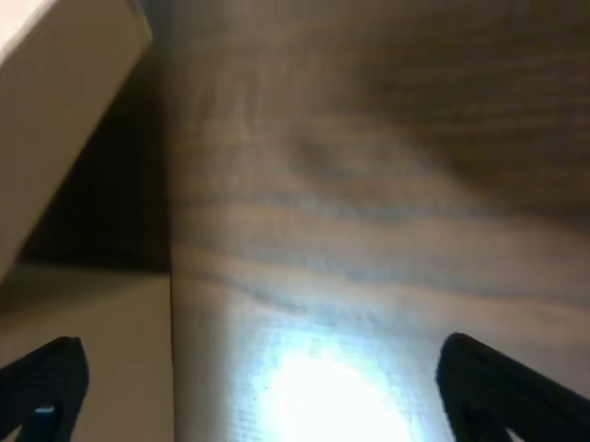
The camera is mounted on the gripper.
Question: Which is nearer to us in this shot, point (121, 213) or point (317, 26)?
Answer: point (317, 26)

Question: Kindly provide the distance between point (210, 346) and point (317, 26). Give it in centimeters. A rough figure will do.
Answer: about 15 cm

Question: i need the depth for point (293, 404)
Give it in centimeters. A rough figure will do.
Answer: about 18 cm

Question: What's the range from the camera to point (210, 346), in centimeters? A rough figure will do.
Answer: about 19 cm

